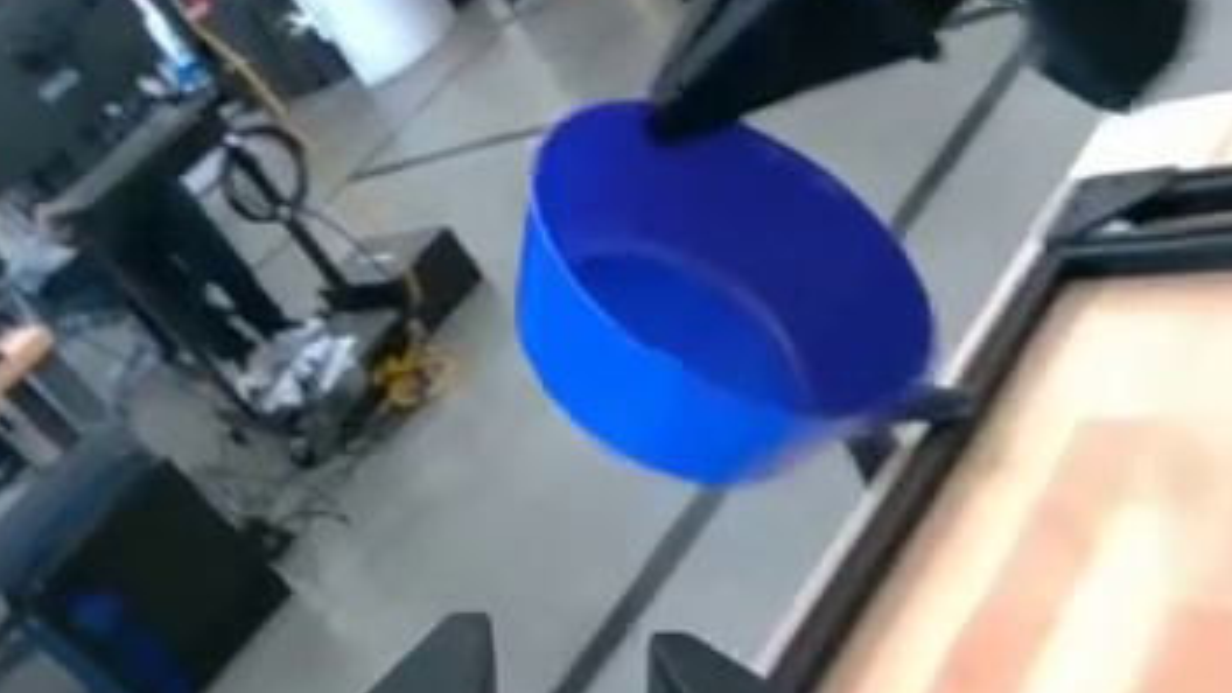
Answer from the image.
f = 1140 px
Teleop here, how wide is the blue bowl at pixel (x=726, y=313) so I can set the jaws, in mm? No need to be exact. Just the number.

121

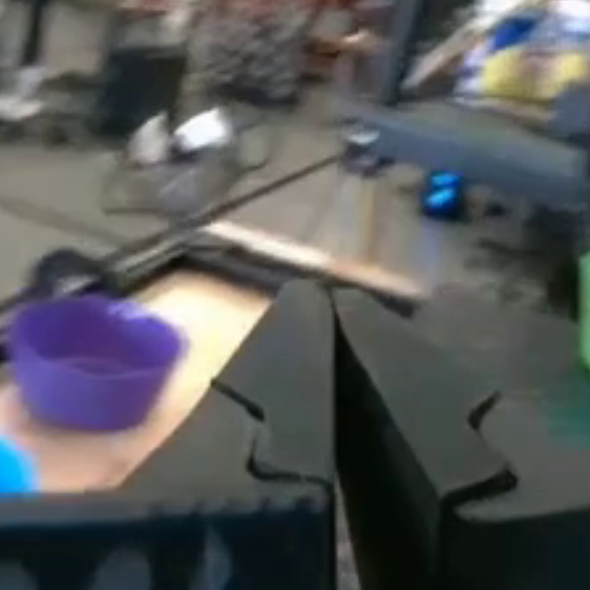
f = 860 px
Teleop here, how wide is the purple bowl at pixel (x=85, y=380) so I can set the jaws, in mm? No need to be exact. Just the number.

96

